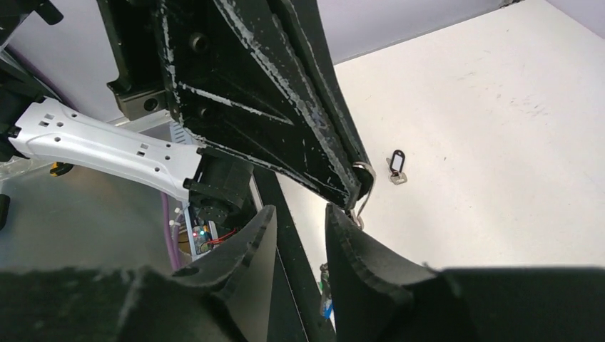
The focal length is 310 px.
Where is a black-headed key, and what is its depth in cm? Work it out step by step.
Location: (397, 161)
Edge pixels: (395, 150), (398, 184)
Apparent size = √((398 − 395)² + (184 − 150)²) = 34 px
Real size ≈ 5.8 cm
Distance = focal length × real size / apparent size = 310 × 5.8 / 34 = 52.9 cm
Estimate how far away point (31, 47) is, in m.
0.497
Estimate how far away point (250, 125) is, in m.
0.124
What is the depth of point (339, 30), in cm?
63.2
